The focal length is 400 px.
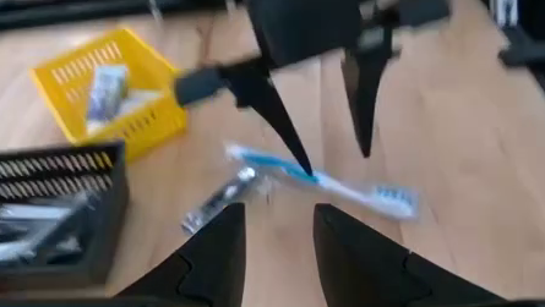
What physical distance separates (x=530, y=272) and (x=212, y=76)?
236 mm

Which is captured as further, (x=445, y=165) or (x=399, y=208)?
(x=445, y=165)

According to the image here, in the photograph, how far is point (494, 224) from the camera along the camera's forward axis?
11.26 inches

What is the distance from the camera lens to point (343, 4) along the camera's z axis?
193mm

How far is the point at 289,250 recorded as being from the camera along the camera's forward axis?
28.6 cm

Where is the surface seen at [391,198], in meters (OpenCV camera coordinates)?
(0.086, 0.033, 0.295)

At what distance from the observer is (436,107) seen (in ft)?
1.223

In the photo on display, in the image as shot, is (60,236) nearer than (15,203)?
Yes

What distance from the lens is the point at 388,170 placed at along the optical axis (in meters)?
0.327

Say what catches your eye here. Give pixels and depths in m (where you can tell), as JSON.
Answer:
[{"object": "blue-and-white toothbrush", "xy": [322, 181], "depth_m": 0.315}, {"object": "tube", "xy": [221, 198]}]

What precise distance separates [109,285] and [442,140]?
11.40 inches

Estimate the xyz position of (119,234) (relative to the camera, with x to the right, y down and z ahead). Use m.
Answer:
(-0.121, 0.064, 0.305)

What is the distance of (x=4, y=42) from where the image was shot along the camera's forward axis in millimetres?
552

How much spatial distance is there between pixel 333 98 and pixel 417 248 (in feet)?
0.560

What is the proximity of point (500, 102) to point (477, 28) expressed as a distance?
124mm

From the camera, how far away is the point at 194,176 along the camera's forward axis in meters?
0.341

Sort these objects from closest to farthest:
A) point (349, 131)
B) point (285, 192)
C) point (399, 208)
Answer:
1. point (399, 208)
2. point (285, 192)
3. point (349, 131)

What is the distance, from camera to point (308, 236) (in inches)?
11.49
